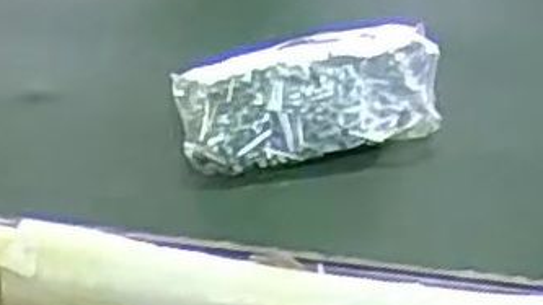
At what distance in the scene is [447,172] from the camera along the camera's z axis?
3.542 ft

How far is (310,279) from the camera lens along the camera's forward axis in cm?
87.6

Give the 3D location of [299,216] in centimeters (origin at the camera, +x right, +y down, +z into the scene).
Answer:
(2.9, 6.5, 107.2)

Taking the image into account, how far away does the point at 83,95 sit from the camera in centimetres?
126.5

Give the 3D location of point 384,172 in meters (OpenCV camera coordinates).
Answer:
(0.115, 0.020, 1.066)

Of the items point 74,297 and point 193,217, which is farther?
point 193,217

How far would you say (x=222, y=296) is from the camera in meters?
0.867

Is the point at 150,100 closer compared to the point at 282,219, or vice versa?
the point at 282,219

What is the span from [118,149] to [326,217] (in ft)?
1.042

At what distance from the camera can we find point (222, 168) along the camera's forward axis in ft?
3.379

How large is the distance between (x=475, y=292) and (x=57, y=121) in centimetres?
58.6

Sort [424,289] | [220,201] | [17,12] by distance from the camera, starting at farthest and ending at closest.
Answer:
[17,12] → [220,201] → [424,289]

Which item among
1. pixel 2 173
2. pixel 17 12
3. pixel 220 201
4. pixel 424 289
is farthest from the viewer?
pixel 17 12

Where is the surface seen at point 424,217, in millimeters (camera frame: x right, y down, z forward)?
(163, 69, 1103)

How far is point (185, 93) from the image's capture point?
1.128 metres

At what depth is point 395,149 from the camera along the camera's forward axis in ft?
3.496

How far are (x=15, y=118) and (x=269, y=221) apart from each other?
33.6 cm

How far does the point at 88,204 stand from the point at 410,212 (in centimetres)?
40.8

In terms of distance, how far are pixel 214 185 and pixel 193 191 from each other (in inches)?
0.99

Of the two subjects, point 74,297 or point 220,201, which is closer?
point 74,297

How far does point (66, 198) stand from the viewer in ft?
4.214

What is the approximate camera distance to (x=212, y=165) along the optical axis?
3.369 feet

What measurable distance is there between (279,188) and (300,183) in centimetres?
2.2
